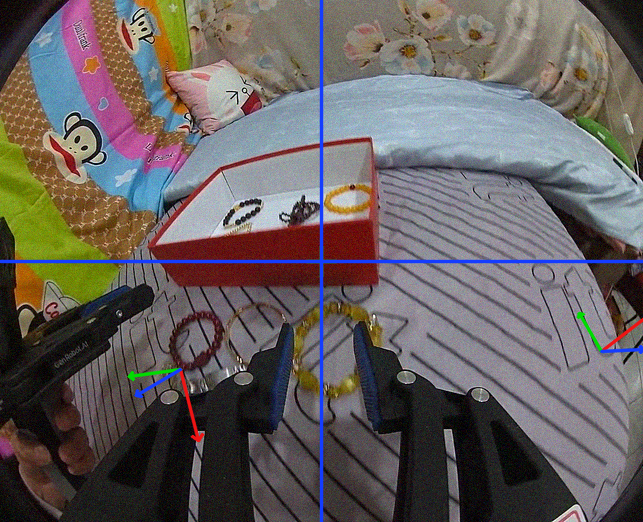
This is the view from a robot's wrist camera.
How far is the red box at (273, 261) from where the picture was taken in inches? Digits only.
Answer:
7.8
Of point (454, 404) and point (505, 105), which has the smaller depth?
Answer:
point (454, 404)
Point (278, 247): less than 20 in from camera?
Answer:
yes
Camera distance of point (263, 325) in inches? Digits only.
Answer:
7.9
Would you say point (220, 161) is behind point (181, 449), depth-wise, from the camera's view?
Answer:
yes
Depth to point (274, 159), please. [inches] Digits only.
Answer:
12.4
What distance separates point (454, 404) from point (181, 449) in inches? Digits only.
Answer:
3.4
